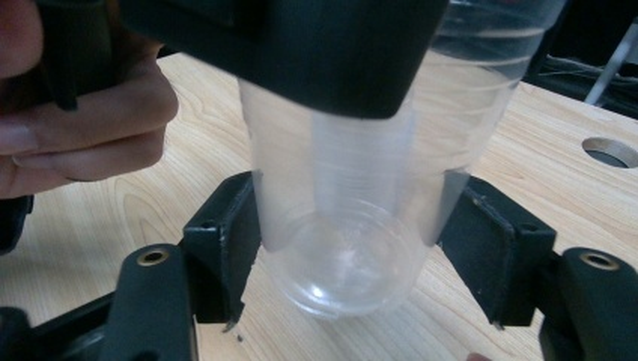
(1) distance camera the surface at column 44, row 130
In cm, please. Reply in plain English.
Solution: In camera coordinates, the surface at column 44, row 130 has a depth of 11.9 centimeters.
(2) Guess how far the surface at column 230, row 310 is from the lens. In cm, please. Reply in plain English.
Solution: The camera is separated from the surface at column 230, row 310 by 7.6 centimeters.
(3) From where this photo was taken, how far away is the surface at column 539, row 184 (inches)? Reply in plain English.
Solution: From the viewpoint of this photo, the surface at column 539, row 184 is 11.7 inches away.
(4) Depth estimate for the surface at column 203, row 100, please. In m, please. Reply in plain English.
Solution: From the lens, the surface at column 203, row 100 is about 0.422 meters away.
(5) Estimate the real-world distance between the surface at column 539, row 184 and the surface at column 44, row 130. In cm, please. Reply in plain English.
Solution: The Euclidean distance from the surface at column 539, row 184 to the surface at column 44, row 130 measures 35.3 centimeters.
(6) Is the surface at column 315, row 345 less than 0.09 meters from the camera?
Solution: no
